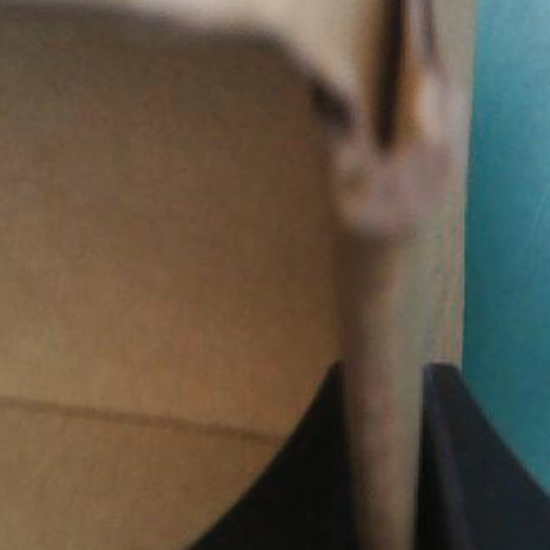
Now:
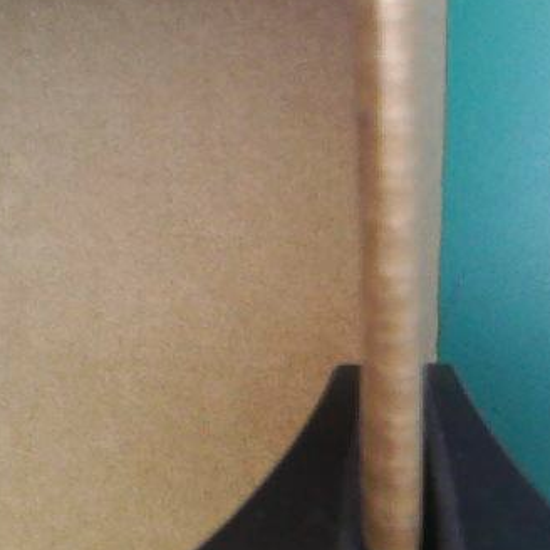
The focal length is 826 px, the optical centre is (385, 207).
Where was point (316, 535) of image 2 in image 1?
on the gripper
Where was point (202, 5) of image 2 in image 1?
out of view
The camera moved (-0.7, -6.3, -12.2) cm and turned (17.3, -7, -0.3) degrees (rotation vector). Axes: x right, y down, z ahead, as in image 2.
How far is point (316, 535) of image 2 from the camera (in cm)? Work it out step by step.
Match in image 1: it moves with the camera, so can't triangulate
Depth ≈ 7.6 cm
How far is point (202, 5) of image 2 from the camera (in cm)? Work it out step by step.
Match in image 1: out of view, so can't triangulate
Depth ≈ 18.9 cm
